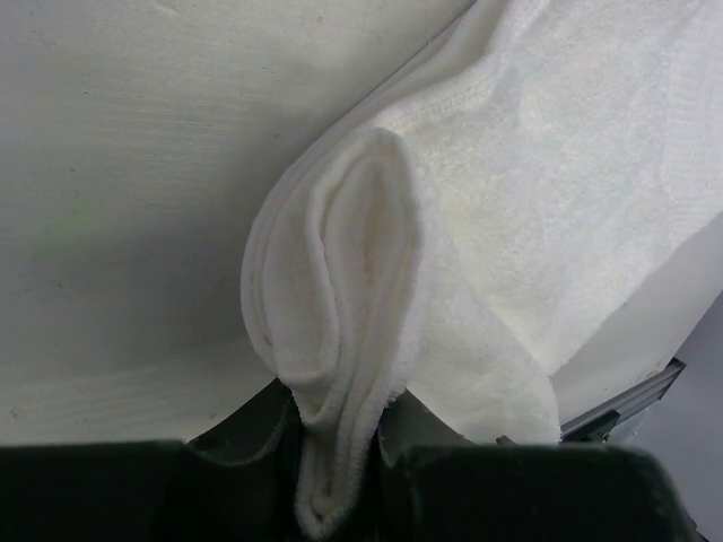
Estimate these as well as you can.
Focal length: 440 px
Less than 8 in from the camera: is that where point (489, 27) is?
yes
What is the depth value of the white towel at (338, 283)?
113 mm
